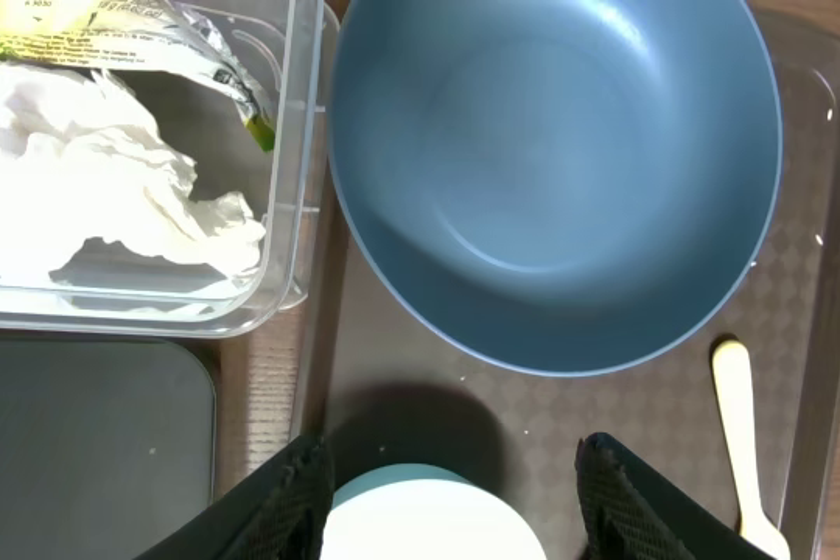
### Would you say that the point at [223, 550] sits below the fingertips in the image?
Yes.

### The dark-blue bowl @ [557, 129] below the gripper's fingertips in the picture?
No.

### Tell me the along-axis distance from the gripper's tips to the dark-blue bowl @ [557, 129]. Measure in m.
About 0.191 m along the axis.

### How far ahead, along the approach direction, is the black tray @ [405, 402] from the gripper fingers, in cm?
Still 12.4 cm.

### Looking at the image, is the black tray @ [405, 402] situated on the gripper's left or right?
From what I can see, left.

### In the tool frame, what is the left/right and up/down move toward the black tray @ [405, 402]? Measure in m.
Go 0.022 m left and 0.089 m down.

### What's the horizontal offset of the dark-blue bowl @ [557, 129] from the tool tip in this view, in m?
About 0.053 m right, I think.

